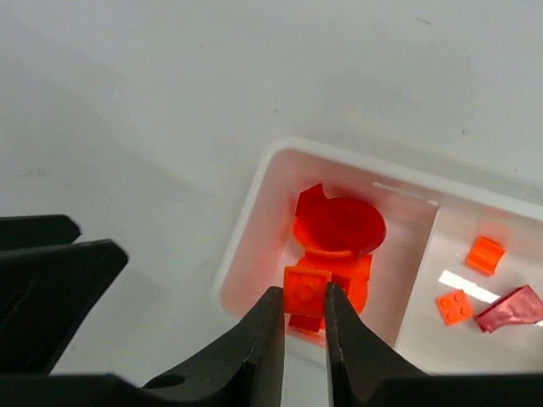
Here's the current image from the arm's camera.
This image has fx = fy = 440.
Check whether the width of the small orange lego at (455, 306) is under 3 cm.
yes

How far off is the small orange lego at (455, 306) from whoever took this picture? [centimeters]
24.6 cm

